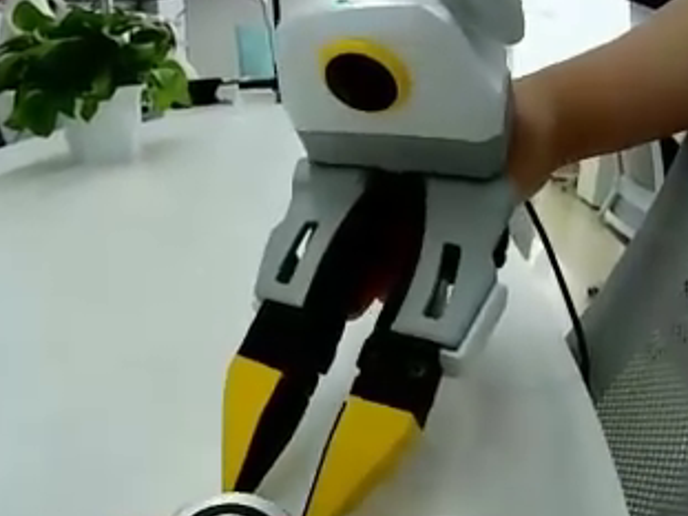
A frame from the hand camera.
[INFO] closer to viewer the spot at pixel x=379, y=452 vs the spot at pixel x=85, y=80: The spot at pixel x=379, y=452.
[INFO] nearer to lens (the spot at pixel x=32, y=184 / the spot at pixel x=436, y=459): The spot at pixel x=436, y=459.
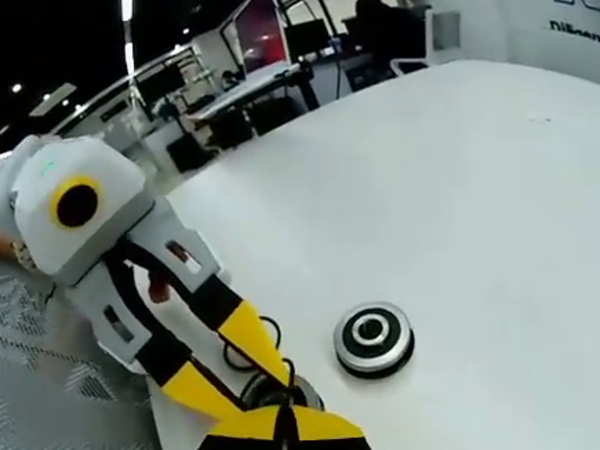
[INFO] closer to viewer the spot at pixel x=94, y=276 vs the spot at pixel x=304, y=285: The spot at pixel x=94, y=276.
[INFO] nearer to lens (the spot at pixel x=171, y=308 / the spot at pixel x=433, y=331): The spot at pixel x=433, y=331.
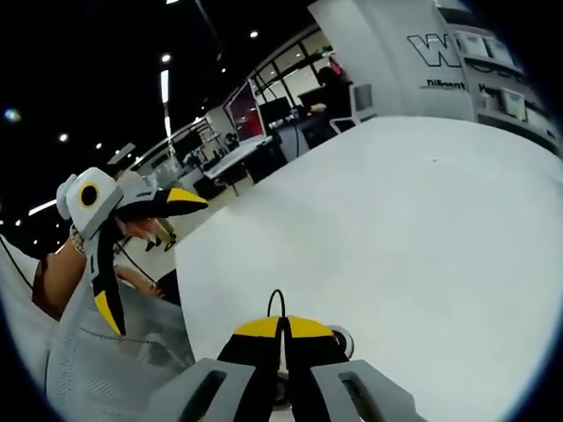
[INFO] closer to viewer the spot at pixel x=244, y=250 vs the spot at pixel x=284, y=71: The spot at pixel x=244, y=250.
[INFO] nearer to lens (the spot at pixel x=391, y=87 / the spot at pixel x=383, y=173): The spot at pixel x=383, y=173.
